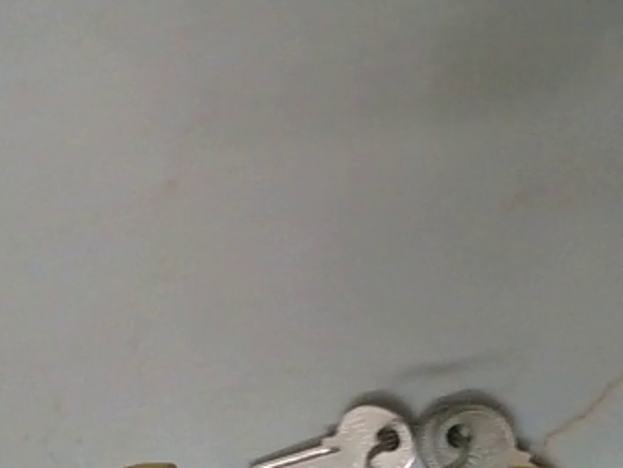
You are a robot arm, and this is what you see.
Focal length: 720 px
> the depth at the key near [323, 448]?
Looks like 6.0in.
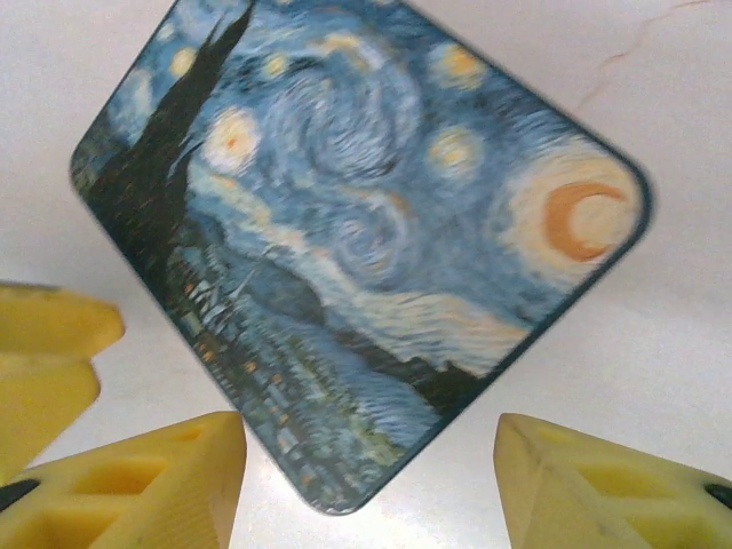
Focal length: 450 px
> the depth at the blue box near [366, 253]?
Looks like 5.1in.
